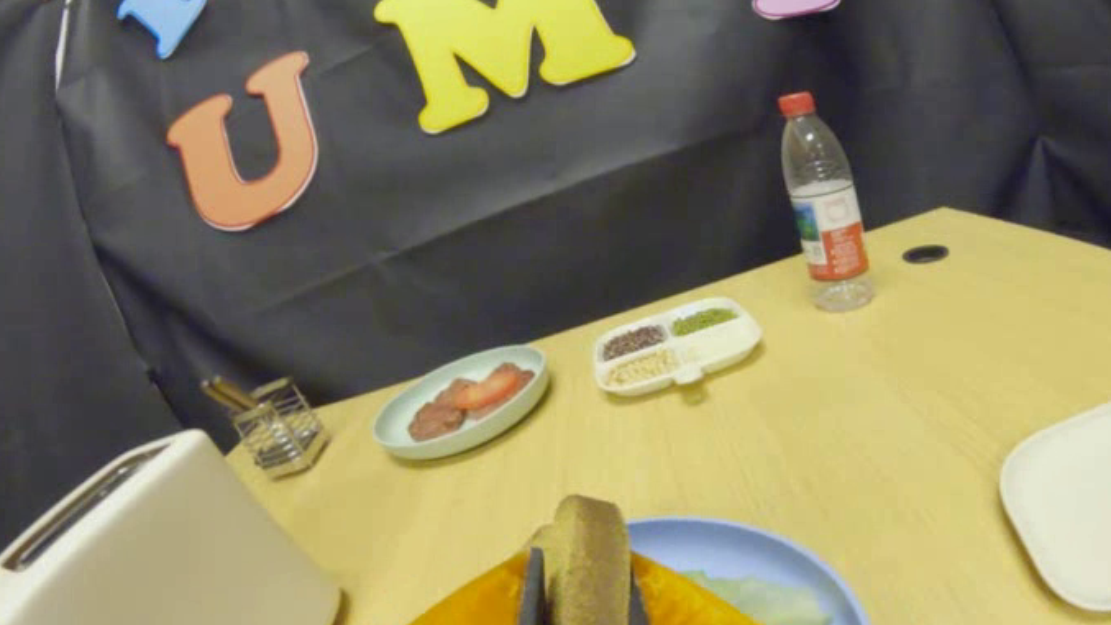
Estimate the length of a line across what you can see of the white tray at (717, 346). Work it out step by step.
Real size ≈ 16.7 cm
Edges: (594, 375), (756, 321)
Size in the image = sqrt((756 - 594)^2 + (375 - 321)^2) = 171 px
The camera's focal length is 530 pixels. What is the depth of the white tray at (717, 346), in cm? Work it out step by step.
Distance from the camera = focal length * real size / size in the image = 530 * 16.7 / 171 = 51.8 cm
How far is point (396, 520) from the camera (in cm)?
38.4
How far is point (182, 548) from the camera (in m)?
0.173
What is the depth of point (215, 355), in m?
0.794
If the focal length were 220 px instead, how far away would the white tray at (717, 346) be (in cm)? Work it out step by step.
Distance from the camera = focal length * real size / size in the image = 220 * 16.7 / 171 = 21.5 cm
